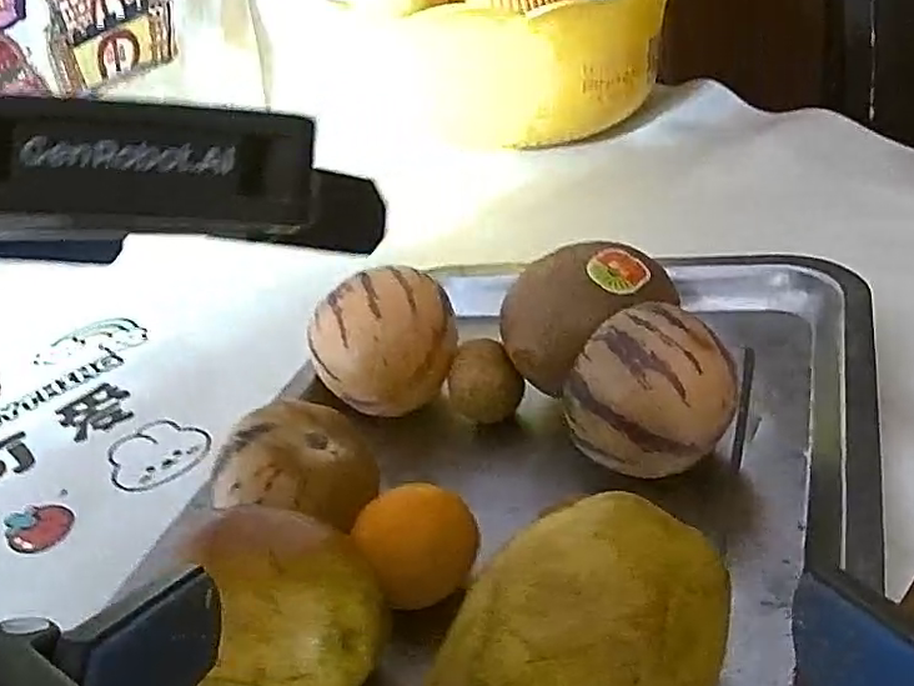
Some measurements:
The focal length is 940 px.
### Suppose a robot must pull the striped fruit at column 652, row 394, not push it, so it lines up with the image centre. Which side of the striped fruit at column 652, row 394 should the gripper hold, right or left?
A. left B. right
A

### With scissors working down from the picture's top, which of the small orange fruit at column 416, row 535 or the striped fruit at column 652, row 394 do they reach first?
A. the striped fruit B. the small orange fruit
A

### If the column index for the striped fruit at column 652, row 394 were accidentally copied from the small orange fruit at column 416, row 535, would it be too large or too small, with columns numbered left to right?
A. too large B. too small
B

### After turning this image 90 degrees to the right, is the metal tray at column 791, row 490 in the top or bottom half?
A. bottom B. top
A

